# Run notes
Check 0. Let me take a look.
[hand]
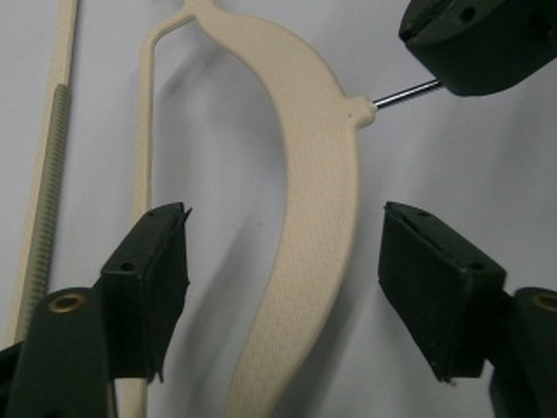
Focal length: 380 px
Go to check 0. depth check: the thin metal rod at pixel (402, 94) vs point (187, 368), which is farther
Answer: The thin metal rod at pixel (402, 94) is the farther one.
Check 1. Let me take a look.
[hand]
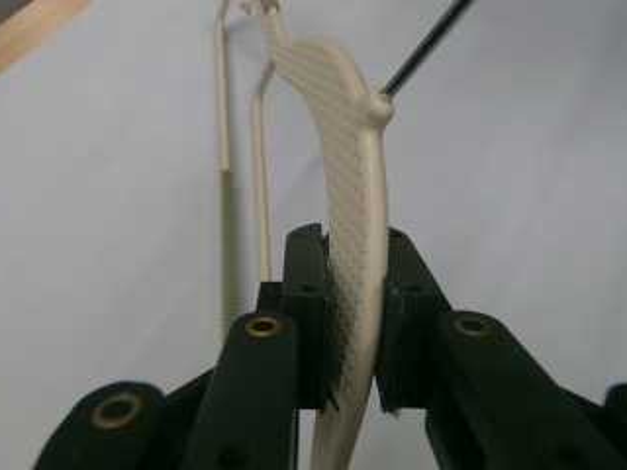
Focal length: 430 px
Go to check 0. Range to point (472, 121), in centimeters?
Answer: 14.6 centimeters.
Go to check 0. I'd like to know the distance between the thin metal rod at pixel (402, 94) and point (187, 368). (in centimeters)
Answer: 11.8 centimeters
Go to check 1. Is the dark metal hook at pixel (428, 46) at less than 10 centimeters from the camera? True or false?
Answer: false
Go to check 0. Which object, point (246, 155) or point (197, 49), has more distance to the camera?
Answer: Looks like point (197, 49).
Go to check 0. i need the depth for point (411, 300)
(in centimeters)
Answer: I'd say 8.4 centimeters.
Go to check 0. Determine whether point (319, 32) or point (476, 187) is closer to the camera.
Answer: Point (476, 187).
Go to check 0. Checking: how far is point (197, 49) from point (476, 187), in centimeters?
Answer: approx 12.8 centimeters
